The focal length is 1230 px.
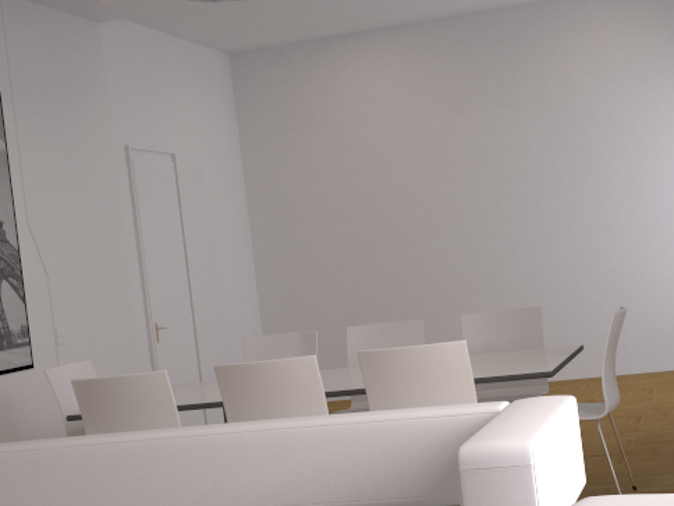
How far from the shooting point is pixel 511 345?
703 cm

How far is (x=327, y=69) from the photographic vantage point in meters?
12.0

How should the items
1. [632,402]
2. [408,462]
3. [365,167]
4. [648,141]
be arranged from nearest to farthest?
[408,462] → [632,402] → [648,141] → [365,167]

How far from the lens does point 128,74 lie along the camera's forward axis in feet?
33.3

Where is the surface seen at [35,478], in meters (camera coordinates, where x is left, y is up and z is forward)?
(0.92, -0.69, 3.80)

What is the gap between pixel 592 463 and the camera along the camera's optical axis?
22.9 feet

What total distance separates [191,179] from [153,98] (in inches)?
34.6

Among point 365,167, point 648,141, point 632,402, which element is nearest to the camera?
point 632,402

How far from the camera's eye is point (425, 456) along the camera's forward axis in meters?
3.42

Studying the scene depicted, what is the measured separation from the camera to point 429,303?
11.7m

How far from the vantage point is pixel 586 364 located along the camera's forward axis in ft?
37.0

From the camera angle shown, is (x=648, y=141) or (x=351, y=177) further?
(x=351, y=177)

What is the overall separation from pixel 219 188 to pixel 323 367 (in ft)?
6.61

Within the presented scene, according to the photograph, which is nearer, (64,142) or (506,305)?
(64,142)

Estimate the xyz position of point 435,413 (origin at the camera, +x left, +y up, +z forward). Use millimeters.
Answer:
(-276, -449, 3450)

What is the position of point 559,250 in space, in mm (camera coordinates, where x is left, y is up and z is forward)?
(-2053, 25, 11323)

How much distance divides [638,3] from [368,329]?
5.24 meters

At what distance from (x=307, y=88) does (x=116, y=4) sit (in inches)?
134

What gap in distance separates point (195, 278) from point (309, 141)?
1983 millimetres

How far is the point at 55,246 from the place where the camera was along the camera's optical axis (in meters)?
8.44

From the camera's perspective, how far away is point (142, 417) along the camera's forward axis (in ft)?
18.3

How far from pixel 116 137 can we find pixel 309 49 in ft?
9.36

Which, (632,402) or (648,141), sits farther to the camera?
(648,141)
